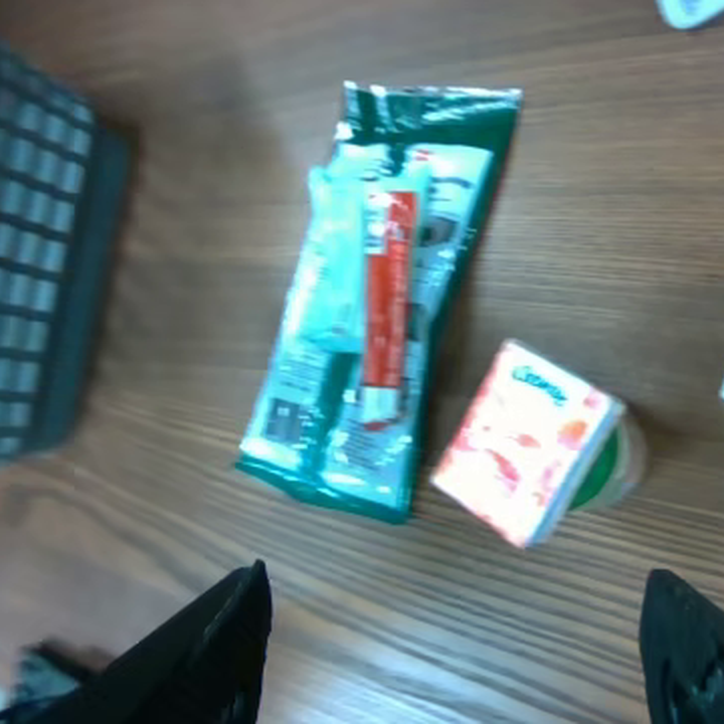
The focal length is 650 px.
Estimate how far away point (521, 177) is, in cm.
42.0
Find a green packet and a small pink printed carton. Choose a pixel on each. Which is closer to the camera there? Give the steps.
Green packet: at (342, 463), depth ≈ 43.2 cm
Small pink printed carton: at (537, 425), depth ≈ 27.2 cm
Compare the depths: 27.2 < 43.2
Closer to the camera: small pink printed carton
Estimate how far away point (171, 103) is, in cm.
60.8
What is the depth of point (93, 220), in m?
0.601
